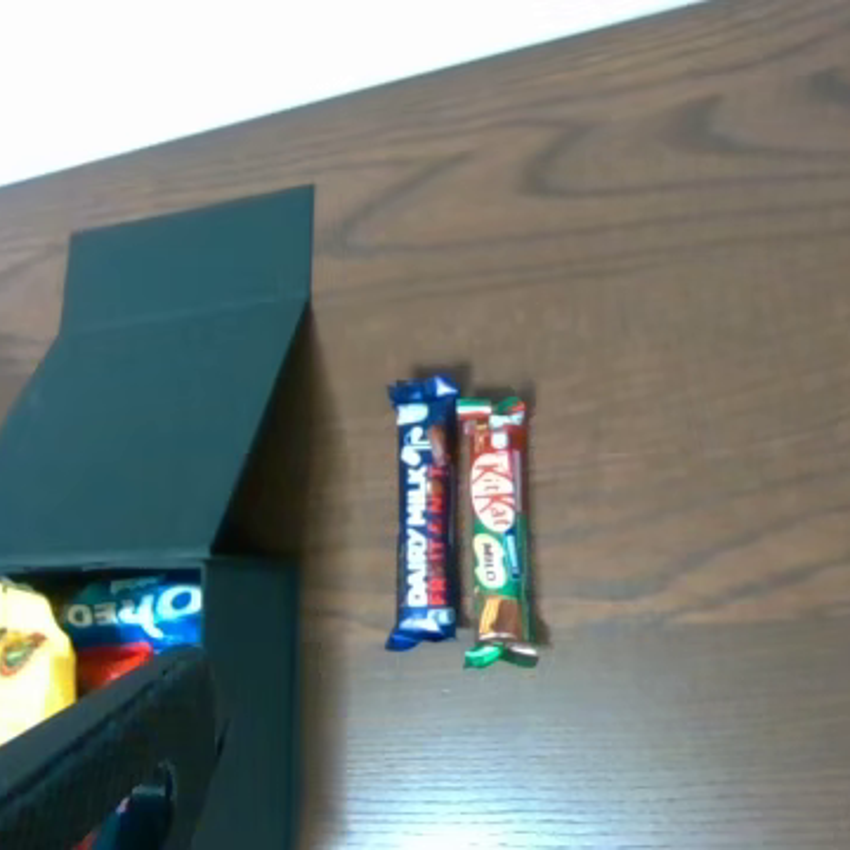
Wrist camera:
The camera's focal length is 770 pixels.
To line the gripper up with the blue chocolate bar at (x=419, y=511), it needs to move 6.0 centimeters left.
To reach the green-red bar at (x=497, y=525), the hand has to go left.
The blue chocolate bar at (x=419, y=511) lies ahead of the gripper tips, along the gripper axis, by 28.0 centimeters.
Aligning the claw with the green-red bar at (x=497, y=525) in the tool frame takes 1.8 centimeters left and 14.2 centimeters down.
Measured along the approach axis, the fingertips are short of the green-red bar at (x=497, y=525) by 26.6 centimeters.
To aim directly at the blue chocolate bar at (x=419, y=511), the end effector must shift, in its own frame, down.
